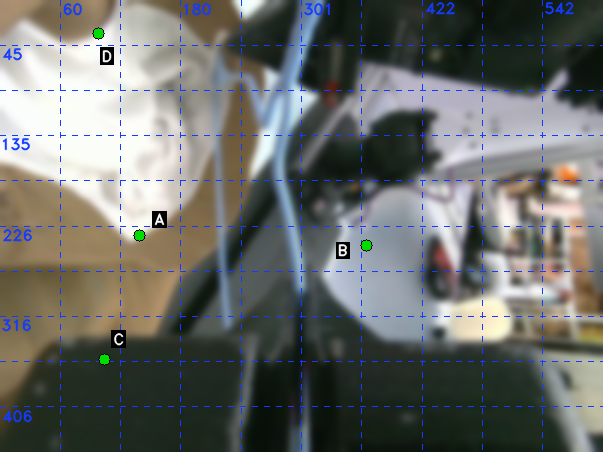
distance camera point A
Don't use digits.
ten inches
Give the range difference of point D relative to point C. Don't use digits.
six inches
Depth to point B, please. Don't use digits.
twenty-three inches
